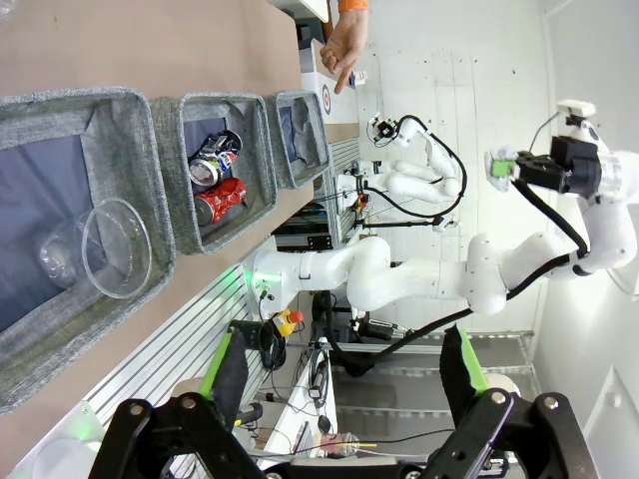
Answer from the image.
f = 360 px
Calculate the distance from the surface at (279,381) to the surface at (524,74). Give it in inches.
146.8 inches.
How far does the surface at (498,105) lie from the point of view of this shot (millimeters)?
3288 millimeters.
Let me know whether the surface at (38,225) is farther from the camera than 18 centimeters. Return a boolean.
True
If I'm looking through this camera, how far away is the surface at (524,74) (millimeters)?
3078 millimeters.
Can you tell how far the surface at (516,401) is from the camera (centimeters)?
9.3 centimeters.
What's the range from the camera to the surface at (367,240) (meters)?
1.040 meters.
